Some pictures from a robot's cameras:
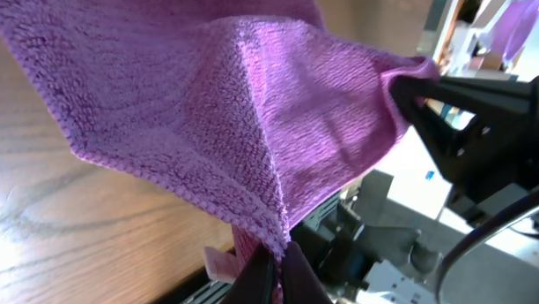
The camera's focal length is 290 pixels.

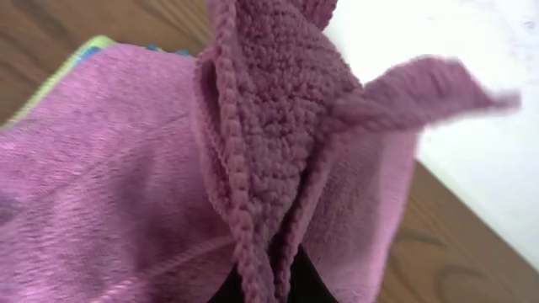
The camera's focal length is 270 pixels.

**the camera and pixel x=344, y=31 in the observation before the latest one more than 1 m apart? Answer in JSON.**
{"value": false}

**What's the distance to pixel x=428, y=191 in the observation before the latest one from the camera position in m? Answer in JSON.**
{"value_m": 3.06}

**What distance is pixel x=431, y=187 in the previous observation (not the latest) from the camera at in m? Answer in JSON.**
{"value_m": 3.04}

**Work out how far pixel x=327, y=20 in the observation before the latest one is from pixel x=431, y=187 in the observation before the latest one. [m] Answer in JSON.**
{"value_m": 3.17}

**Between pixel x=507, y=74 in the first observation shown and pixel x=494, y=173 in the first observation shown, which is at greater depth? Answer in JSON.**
{"value": "pixel x=507, y=74 in the first observation shown"}

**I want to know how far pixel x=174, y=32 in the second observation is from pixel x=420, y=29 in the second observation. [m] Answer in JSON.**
{"value_m": 0.20}

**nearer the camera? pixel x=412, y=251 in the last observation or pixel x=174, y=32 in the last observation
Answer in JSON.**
{"value": "pixel x=174, y=32 in the last observation"}

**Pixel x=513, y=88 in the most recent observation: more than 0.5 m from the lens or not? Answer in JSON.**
{"value": false}

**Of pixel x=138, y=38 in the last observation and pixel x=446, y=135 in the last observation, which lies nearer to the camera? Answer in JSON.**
{"value": "pixel x=138, y=38 in the last observation"}

